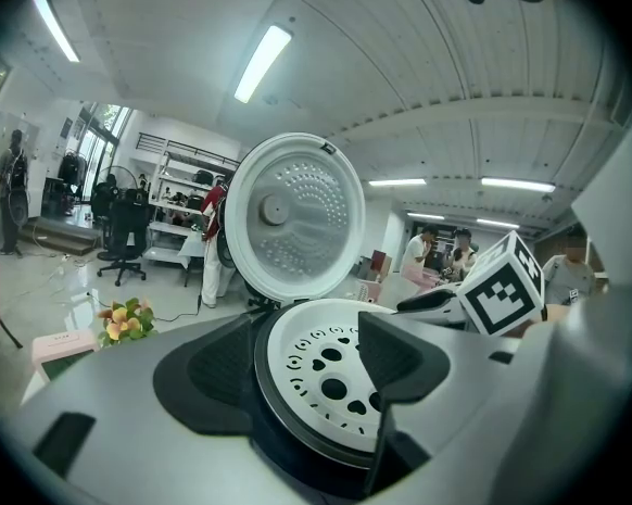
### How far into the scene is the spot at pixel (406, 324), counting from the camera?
0.07m

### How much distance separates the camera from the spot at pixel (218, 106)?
1.80m

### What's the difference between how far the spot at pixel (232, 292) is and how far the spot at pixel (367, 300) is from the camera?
0.61m

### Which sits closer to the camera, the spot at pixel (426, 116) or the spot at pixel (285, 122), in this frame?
the spot at pixel (426, 116)

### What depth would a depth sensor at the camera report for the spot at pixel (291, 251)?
0.25m

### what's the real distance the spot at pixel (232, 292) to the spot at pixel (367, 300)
1.80m

